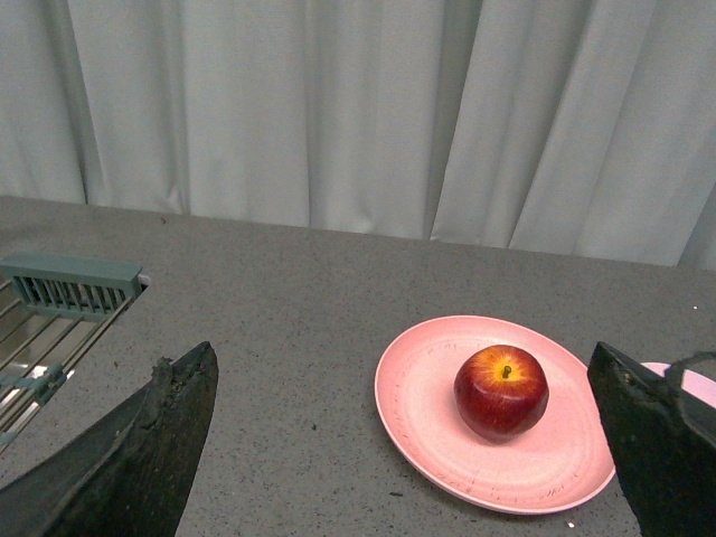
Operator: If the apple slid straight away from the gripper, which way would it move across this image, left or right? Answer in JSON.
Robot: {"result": "right"}
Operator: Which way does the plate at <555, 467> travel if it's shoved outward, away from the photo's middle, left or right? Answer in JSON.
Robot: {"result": "right"}
